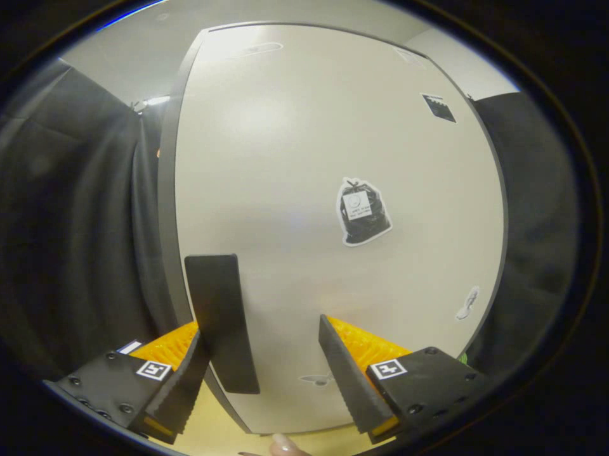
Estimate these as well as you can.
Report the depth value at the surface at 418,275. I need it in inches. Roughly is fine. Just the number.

6

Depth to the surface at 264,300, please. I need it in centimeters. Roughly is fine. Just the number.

14

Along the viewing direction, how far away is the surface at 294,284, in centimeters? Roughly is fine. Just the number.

14

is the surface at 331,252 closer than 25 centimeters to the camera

Yes.

